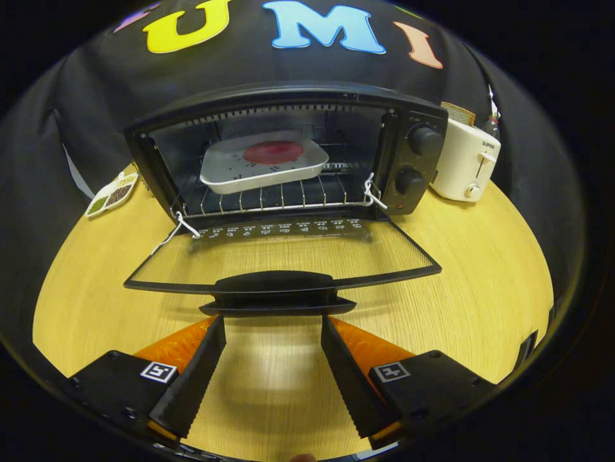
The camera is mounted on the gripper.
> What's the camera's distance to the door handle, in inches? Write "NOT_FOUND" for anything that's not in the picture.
About 5.6 inches
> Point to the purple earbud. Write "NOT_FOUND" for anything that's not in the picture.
NOT_FOUND
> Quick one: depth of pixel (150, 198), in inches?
About 13.0 inches
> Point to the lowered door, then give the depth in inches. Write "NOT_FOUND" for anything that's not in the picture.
(282, 253), 9.8 inches
